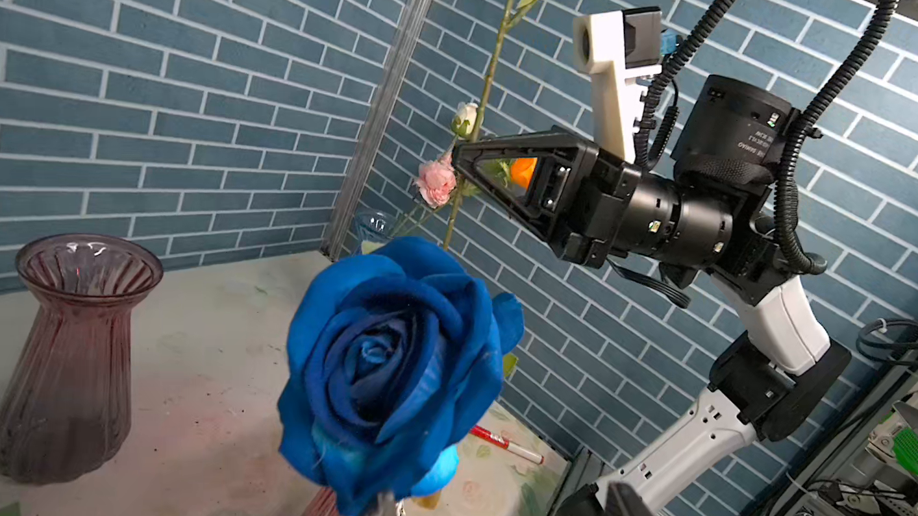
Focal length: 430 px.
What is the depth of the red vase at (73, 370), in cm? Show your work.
Real size ≈ 22.6 cm
Opposite edges: (56, 481), (94, 235)
Apparent size = √((94 - 56)² + (481 - 235)²) = 249 px
Distance = focal length · real size / apparent size = 430 · 22.6 / 249 = 39.0 cm
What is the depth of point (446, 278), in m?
0.119
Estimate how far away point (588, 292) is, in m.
0.849
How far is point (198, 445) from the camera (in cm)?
52.6
